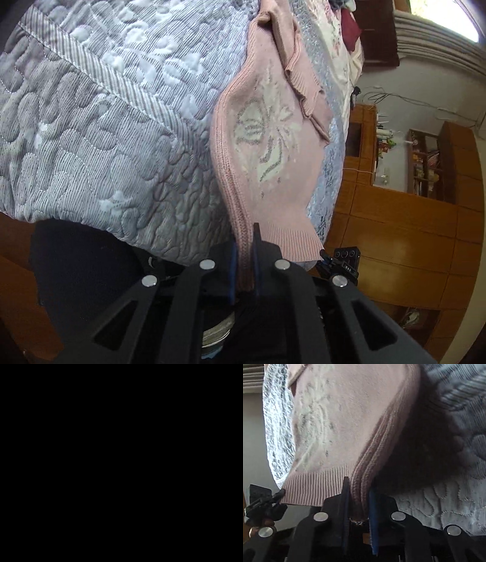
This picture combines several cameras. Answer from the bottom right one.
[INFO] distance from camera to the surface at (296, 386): 20.0 inches.
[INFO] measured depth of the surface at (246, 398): 55.7 inches.
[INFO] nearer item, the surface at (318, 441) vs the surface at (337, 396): The surface at (337, 396).
